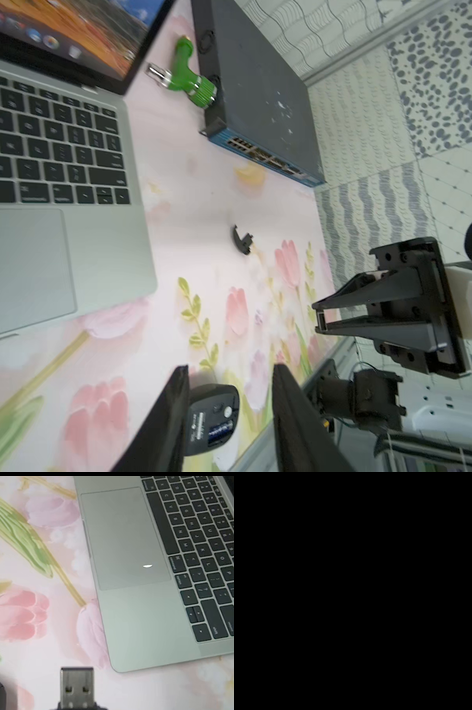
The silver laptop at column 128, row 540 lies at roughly 328mm from the camera.
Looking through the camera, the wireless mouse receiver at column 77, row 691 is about 93mm away.
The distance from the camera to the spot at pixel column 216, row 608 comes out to 309mm.
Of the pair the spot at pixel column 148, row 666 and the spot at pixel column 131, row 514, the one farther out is the spot at pixel column 131, row 514.
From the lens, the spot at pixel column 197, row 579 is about 319mm away.
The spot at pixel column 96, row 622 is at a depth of 291mm.
